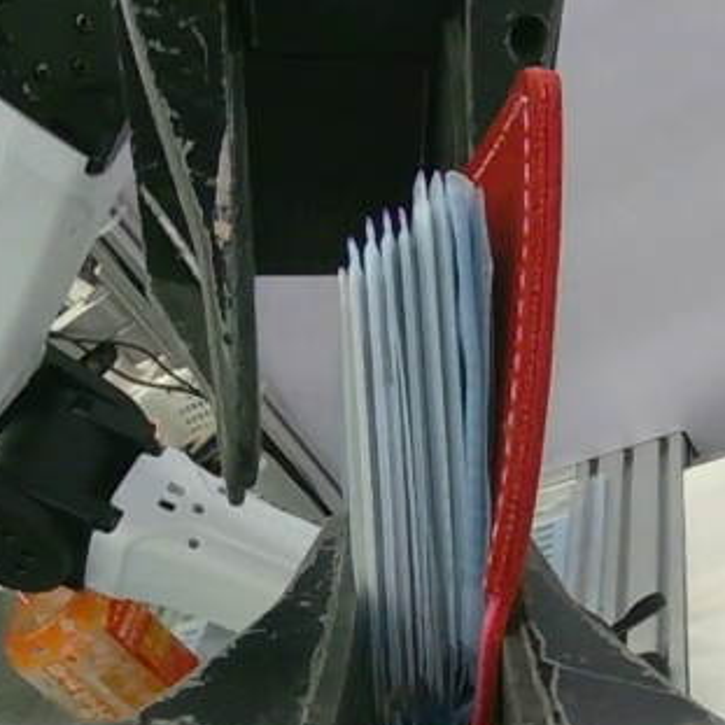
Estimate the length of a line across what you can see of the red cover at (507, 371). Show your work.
Physical size ≈ 6.8 cm
Edges: (495, 713), (518, 77)
Size in the image = sqrt((518 - 495)^2 + (713 - 77)^2) = 636 px
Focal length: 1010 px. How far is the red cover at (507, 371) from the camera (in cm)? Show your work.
Depth = focal length * physical size / size in the image = 1010 * 6.8 / 636 = 10.8 cm
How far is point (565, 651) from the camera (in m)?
0.095
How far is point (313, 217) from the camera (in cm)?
22.3
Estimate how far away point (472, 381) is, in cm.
11.0
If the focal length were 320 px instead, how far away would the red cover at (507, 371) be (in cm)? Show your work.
Depth = focal length * physical size / size in the image = 320 * 6.8 / 636 = 3.4 cm
